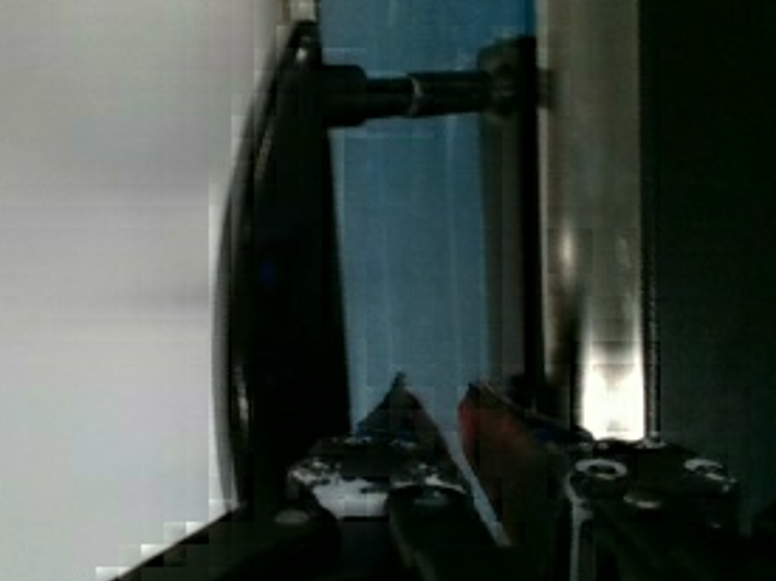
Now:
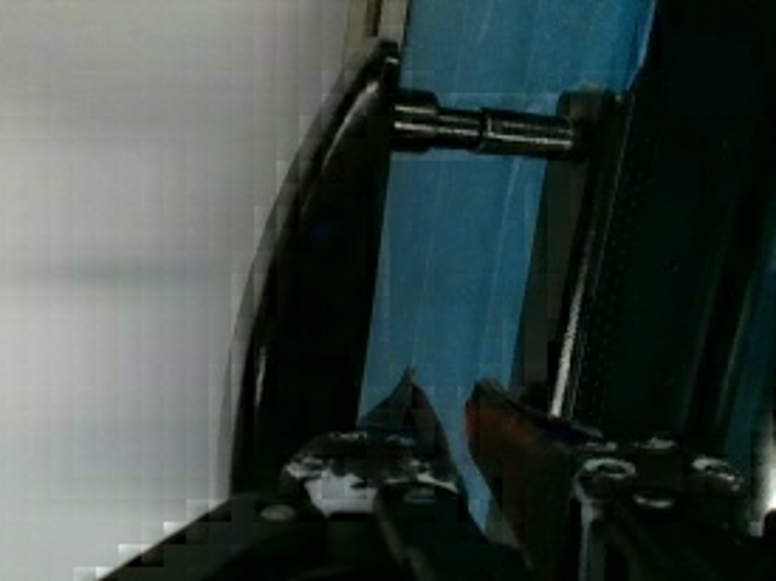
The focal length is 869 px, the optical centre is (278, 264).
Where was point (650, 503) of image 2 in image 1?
on the gripper
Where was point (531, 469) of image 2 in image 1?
on the gripper
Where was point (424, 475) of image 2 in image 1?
on the gripper
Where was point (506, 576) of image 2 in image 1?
on the gripper
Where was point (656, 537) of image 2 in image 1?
on the gripper
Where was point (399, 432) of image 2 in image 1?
on the gripper
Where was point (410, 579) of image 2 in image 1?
on the gripper
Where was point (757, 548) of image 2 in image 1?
on the gripper
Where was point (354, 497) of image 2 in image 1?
on the gripper
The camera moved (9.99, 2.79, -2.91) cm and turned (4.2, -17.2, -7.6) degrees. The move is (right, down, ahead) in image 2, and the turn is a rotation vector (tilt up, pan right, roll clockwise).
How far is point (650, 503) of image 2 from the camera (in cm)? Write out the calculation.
In image 1: it moves with the camera, so can't triangulate
Depth ≈ 11.4 cm
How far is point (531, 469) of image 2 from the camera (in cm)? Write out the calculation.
In image 1: it moves with the camera, so can't triangulate
Depth ≈ 13.7 cm
